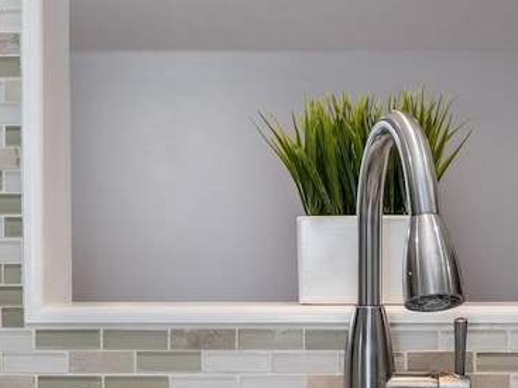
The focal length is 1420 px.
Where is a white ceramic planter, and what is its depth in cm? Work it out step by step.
Location: (343, 258)
Edge pixels: (298, 261), (402, 254)
Apparent span = sqrt((402 - 298)**2 + (261 - 254)**2) = 104 px
Real span ~ 12.2 cm
Distance from the camera = focal length * real span / apparent span = 1420 * 12.2 / 104 = 166.6 cm
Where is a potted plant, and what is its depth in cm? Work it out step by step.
Location: (336, 182)
Edge pixels: (314, 301), (376, 100)
Apparent span = sqrt((376 - 314)**2 + (301 - 100)**2) = 210 px
Real span ~ 24.6 cm
Distance from the camera = focal length * real span / apparent span = 1420 * 24.6 / 210 = 166.3 cm
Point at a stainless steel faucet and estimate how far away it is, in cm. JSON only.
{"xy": [373, 329], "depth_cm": 151.7}
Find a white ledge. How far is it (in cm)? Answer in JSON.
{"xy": [394, 315], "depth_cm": 162.4}
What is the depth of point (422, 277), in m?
1.312
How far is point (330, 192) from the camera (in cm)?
168.1
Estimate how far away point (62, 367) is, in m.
1.637
